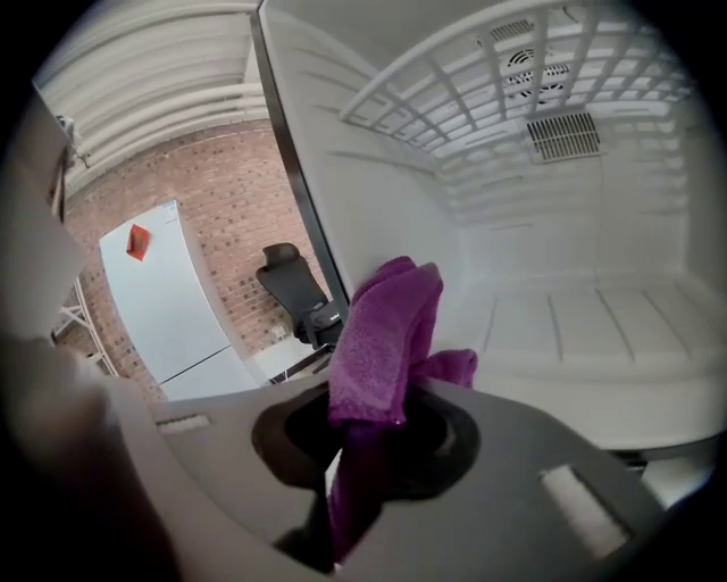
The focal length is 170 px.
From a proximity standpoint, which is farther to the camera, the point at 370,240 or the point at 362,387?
the point at 370,240

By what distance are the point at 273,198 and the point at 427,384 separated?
170.4 cm

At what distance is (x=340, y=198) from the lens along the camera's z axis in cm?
10.0

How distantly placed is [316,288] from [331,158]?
1.337 metres

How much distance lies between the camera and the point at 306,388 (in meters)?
0.078

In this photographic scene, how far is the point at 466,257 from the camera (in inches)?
9.38

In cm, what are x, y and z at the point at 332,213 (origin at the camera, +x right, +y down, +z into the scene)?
(-2.1, -4.5, 9.7)

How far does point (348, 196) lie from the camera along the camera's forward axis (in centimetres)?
10.4

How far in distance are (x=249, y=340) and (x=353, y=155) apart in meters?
1.572

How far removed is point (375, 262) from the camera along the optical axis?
0.406ft

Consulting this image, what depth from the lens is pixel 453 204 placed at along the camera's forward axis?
0.218m

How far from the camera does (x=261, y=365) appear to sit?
1269mm

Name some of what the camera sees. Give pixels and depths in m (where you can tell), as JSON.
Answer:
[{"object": "purple terry cloth", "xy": [386, 324], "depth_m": 0.090}, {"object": "white wire shelf", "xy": [477, 80]}]

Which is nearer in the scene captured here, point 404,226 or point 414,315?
point 414,315

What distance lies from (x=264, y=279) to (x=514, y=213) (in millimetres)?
1248

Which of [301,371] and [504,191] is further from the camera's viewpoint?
[301,371]

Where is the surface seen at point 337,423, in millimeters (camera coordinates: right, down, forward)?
(-14, 62, 68)

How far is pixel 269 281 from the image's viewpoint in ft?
3.518
